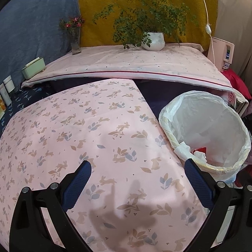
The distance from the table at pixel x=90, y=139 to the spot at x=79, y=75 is 38 cm.
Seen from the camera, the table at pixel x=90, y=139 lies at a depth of 26 cm.
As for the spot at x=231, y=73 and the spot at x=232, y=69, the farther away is the spot at x=232, y=69.
